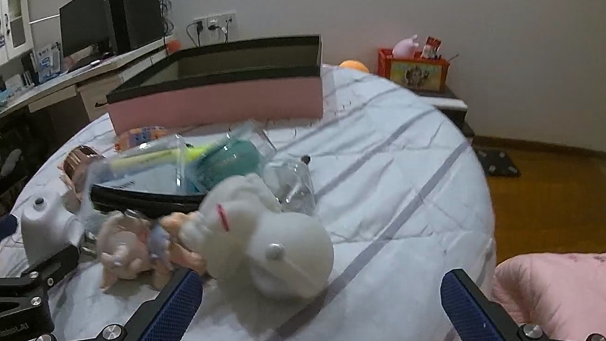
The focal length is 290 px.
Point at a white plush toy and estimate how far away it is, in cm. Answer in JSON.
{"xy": [238, 229], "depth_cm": 12.1}
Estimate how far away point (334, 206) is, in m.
0.19
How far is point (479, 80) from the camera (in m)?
1.37
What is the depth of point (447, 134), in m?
0.26
